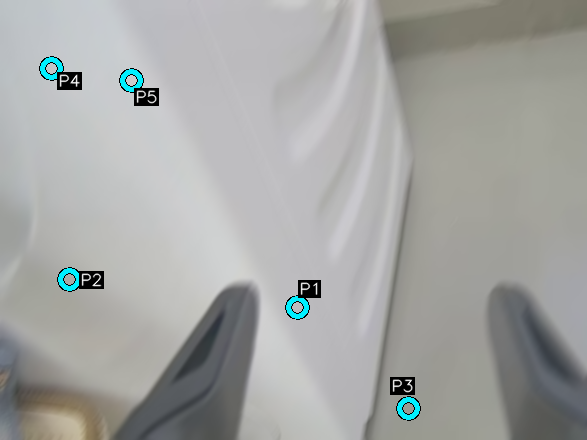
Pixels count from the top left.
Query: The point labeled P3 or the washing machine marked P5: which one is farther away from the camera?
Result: point labeled P3
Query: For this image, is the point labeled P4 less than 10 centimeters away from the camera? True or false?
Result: False.
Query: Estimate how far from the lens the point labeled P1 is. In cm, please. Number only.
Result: 34.3
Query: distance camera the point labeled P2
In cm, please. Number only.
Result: 33.7
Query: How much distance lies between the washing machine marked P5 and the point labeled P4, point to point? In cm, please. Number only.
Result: 3.4
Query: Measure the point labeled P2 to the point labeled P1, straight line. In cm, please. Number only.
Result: 12.8
